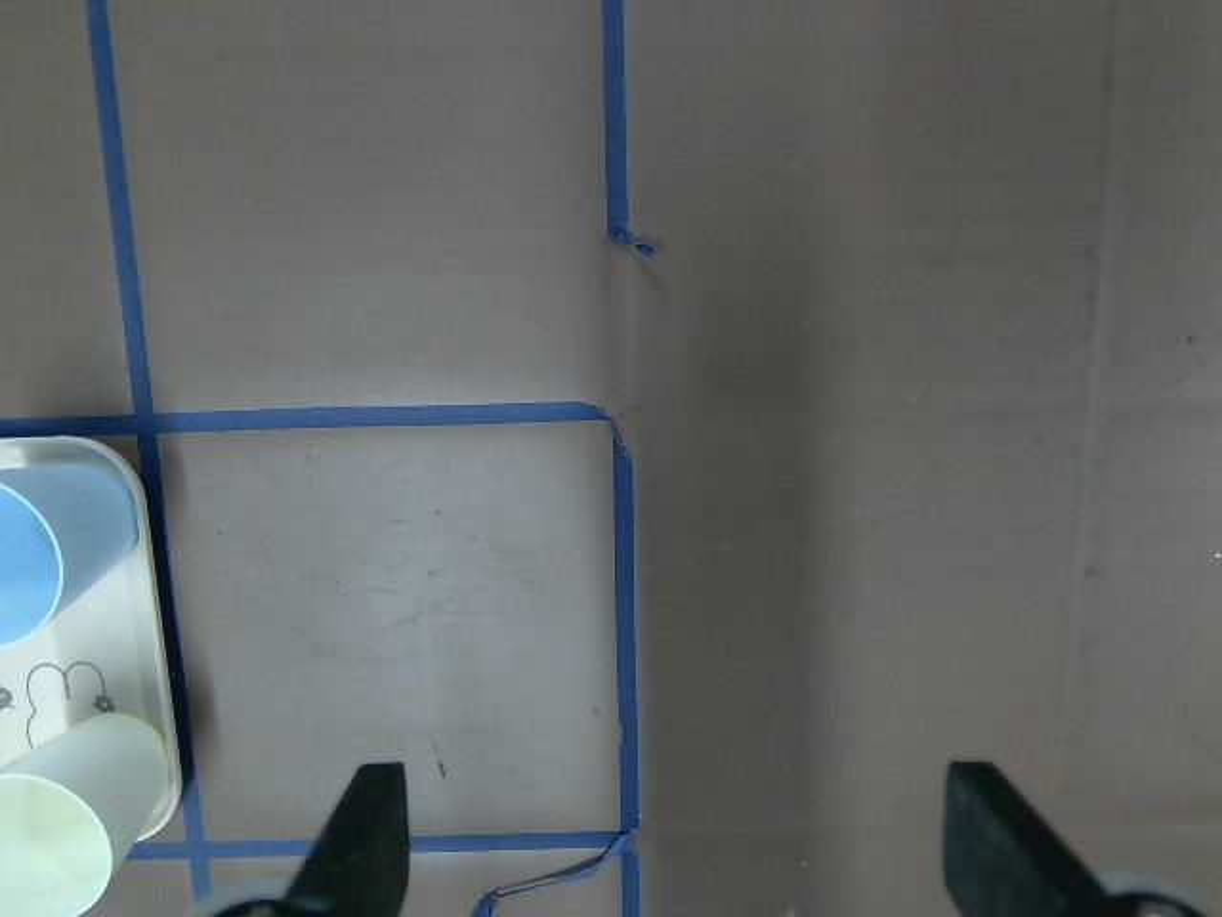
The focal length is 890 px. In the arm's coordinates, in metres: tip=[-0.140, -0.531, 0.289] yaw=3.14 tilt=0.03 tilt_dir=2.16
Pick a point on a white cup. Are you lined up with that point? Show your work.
White cup: pixel (83, 793)
Where the gripper would land: (634, 494)
Offset right in the picture ≈ -0.253 m
Offset up in the picture ≈ -0.117 m
Picture right, in the arm's axes = (cos(yaw), sin(yaw)) = (cos(3.14), sin(3.14)) = (-1.000, 0.002)
Picture up, in the arm's axes = (-sin(yaw), cos(yaw)) = (-0.002, -1.000)
Move = offset right × picture right + offset up × picture up = -0.253 × (-1.000, 0.002) + (-0.117) × (-0.002, -1.000) = (0.253, 0.116) m
Target = tip + move = (-0.140, -0.531) + (0.253, 0.116) = (0.113, -0.415) m
Length of the move = √(0.253² + 0.116²) = 0.278 m
Lined up (within 0.02 m)? 0.278 ≥ 0.02, so no
